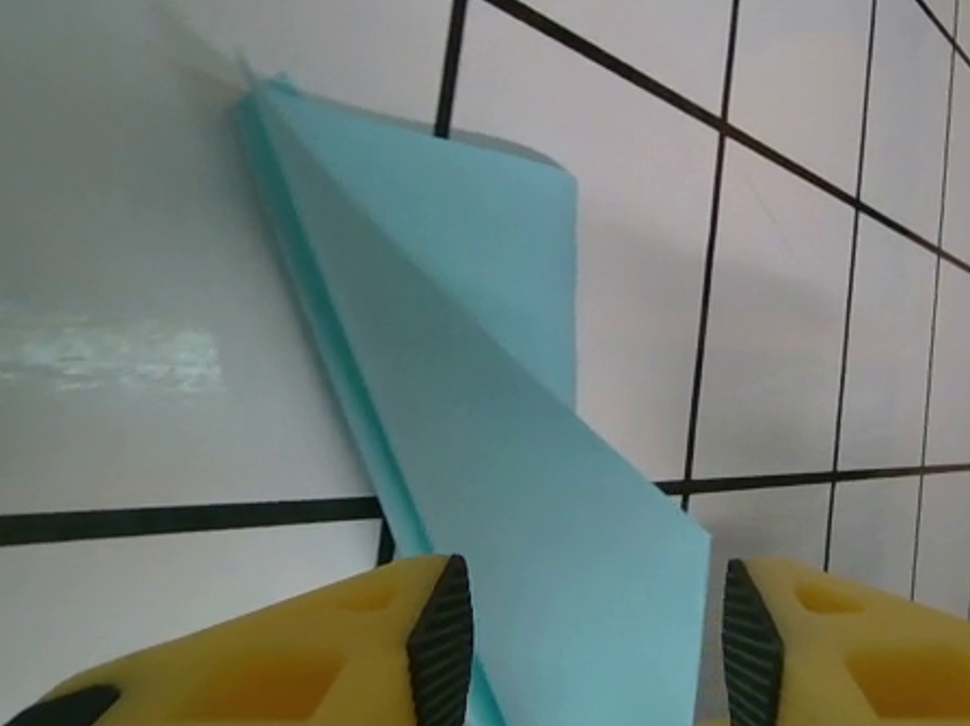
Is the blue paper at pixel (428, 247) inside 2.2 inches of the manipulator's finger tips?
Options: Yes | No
No
